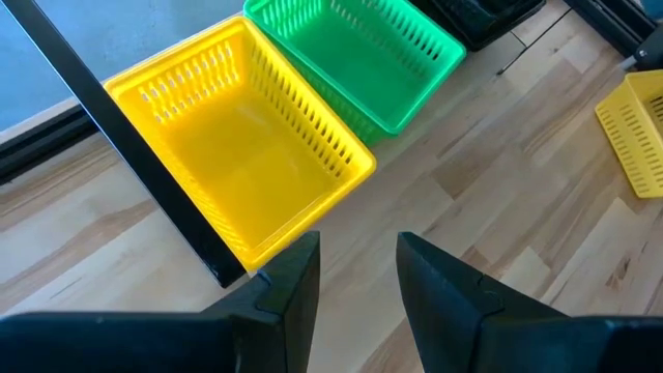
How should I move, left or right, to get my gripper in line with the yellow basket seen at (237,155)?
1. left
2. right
1
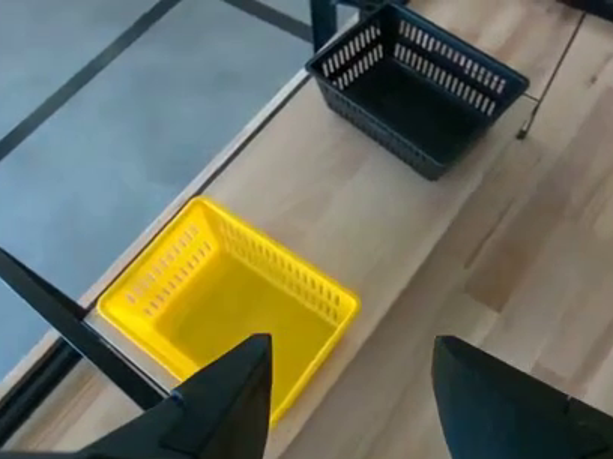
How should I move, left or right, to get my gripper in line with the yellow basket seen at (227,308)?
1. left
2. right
1
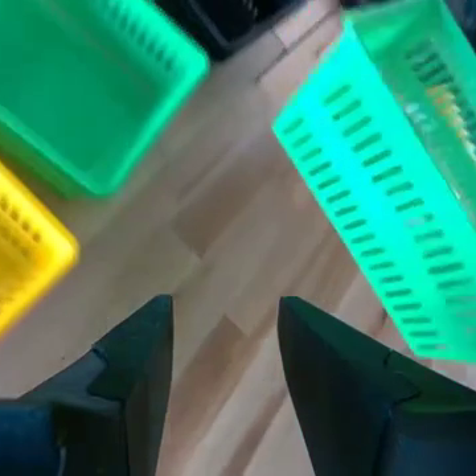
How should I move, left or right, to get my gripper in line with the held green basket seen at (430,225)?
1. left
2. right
2
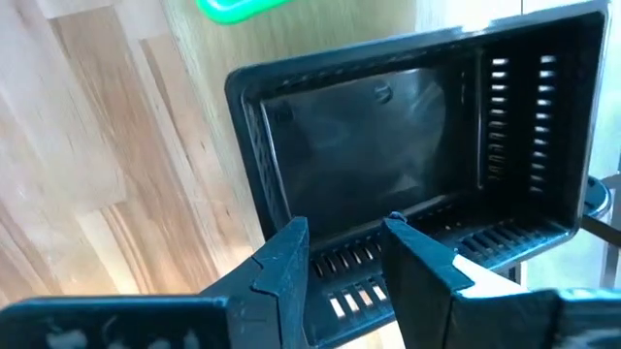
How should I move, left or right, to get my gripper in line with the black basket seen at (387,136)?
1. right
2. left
1
